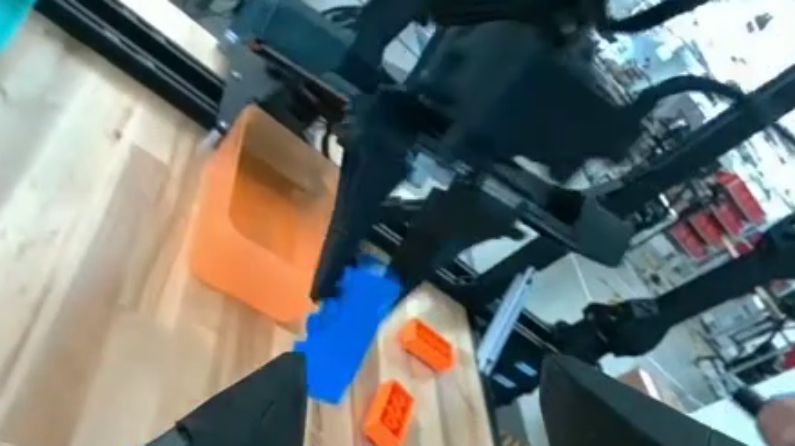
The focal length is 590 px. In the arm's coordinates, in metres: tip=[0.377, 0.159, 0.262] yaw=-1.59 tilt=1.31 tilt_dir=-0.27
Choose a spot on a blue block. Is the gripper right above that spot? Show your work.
Blue block: pixel (347, 330)
Spot straight below the gripper: below the image
Offset right in the image ≈ 0.060 m
Offset up in the image ≈ 0.127 m
Image right, in the arm's axes = (cos(yaw), sin(yaw)) = (cos(-1.59), sin(-1.59)) = (-0.019, -1.000)
Image up, in the arm's axes = (-sin(yaw), cos(yaw)) = (1.000, -0.019)
Move = offset right · image right + offset up · image up = 0.060 · (-0.019, -1.000) + 0.127 · (1.000, -0.019) = (0.126, -0.062) m
Goal = tip + move = (0.377, 0.159) + (0.126, -0.062) = (0.503, 0.097) m
Length of the move = √(0.126² + (-0.062)²) = 0.140 m
Lined up (within 0.02 m)? 0.140 ≥ 0.02, so no
